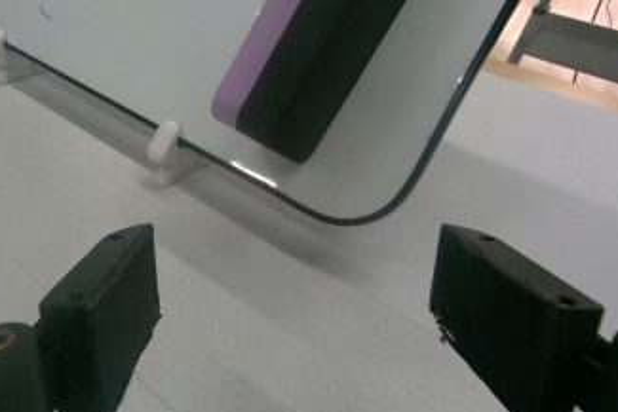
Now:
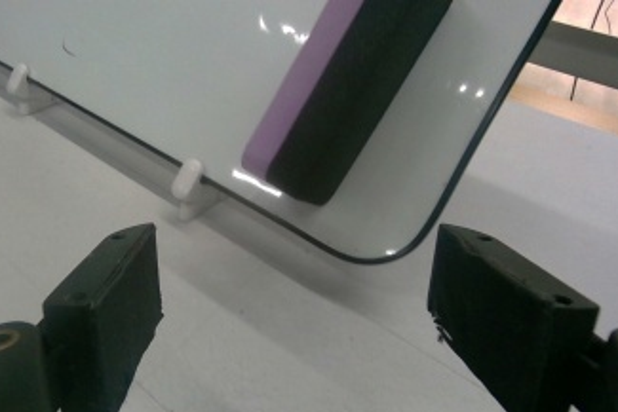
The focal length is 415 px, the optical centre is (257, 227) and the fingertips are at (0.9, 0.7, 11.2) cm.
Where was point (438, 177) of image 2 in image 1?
[420, 133]
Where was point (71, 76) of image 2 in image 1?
[49, 41]
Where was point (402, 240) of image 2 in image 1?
[383, 198]
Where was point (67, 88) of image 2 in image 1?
[45, 52]
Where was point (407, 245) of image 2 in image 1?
[389, 203]
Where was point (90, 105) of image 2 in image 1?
[67, 69]
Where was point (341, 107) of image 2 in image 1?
[315, 53]
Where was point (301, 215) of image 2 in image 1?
[279, 175]
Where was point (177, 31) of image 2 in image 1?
out of view
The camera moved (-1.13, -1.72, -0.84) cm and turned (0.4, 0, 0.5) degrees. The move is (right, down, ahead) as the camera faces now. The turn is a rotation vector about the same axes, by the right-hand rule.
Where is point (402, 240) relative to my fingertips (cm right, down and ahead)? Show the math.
Same point in image 1: (383, 198)
Lens distortion: small
Without the rotation = (383, 198) rotated by (-0.4, 0, -0.5) degrees = (383, 200)
Disparity in y = 200 − 240 = -40 px
Pixels from centre = 200 − 227 = -27 px
Depth = (focal length × move down − pixels from centre × move ahead) / disparity = (415 × (-1.72) − (-27) × (-0.84)) / (-40) = (-713.8 − 22.68) / (-40) = -736.48 / (-40) = 18.4 cm
Right of the camera = (x − centre x) × depth / focal length = (402 − 257) × 18.4 / 415 = 6.4 cm
Down from the camera = (y − centre y) × depth / focal length = (240 − 227) × 18.4 / 415 = 0.6 cm
From the fingertips = (right, down, depth) − fingertips = (6.4, 0.6, 18.4) − (0.9, 0.7, 11.2) = (5.5, -0.1, 7.2) cm
Would the fingertips close on that exact spot? no
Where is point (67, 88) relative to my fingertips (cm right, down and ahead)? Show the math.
Same point in image 1: (45, 52)
Lens distortion: small
Without the rotation = (45, 52) rotated by (-0.4, 0, -0.5) degrees = (44, 57)
Disparity in y = 57 − 88 = -31 px
Pixels from centre = 57 − 227 = -170 px
Depth = (focal length × move down − pixels from centre × move ahead) / disparity = (415 × (-1.72) − (-170) × (-0.84)) / (-31) = (-713.8 − 142.8) / (-31) = -856.6 / (-31) = 27.6 cm
Right of the camera ≈ -12.8 cm
Down from the camera ≈ -9.3 cm
From the fingertips = (right, down, depth) − fingertips = (-12.8, -9.3, 27.6) − (0.9, 0.7, 11.2) = (-13.7, -10.0, 16.4) cm
Would the fingertips close on that exact spot? no
